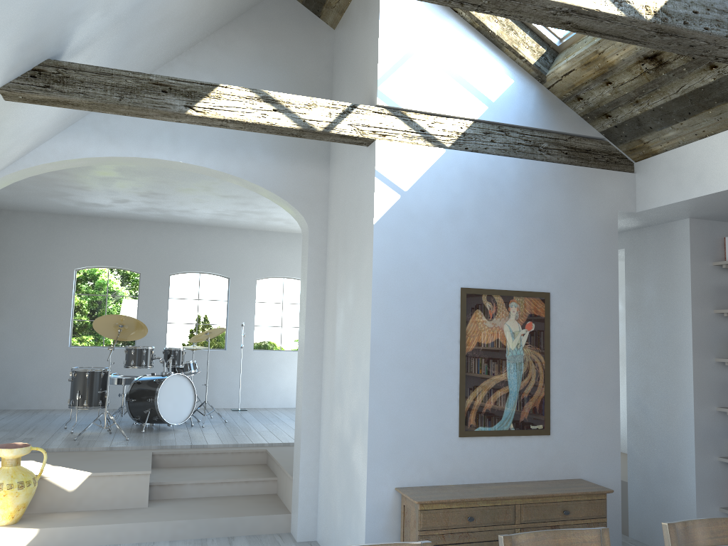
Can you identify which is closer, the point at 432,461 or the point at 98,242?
the point at 432,461

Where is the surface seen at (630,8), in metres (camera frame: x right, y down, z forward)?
(1.14, -1.13, 2.69)

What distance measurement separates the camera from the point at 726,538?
2626 mm

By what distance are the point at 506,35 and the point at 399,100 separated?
994 mm

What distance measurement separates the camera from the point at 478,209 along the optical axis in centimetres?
461

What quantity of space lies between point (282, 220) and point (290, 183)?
13.5ft

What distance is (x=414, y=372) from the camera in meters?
4.34

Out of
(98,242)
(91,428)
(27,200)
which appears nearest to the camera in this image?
(91,428)

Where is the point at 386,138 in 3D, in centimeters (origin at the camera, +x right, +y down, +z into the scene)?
(16, -95, 445)

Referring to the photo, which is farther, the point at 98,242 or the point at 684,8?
the point at 98,242

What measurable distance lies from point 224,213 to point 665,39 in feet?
23.6

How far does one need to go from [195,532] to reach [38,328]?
18.3 feet

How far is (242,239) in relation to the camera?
10472mm

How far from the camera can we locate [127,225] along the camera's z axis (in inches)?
391

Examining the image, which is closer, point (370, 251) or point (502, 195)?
point (370, 251)

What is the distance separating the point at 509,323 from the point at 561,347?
1.56 ft

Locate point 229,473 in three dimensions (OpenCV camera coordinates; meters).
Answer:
(-1.34, 2.01, 6.33)

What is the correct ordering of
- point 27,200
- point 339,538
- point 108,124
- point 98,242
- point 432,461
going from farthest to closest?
point 98,242, point 27,200, point 108,124, point 339,538, point 432,461

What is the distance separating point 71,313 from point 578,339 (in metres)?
7.75

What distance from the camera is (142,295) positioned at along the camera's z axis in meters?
9.92

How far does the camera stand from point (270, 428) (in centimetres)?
812

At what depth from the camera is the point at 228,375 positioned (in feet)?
33.5

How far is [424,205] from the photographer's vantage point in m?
4.48
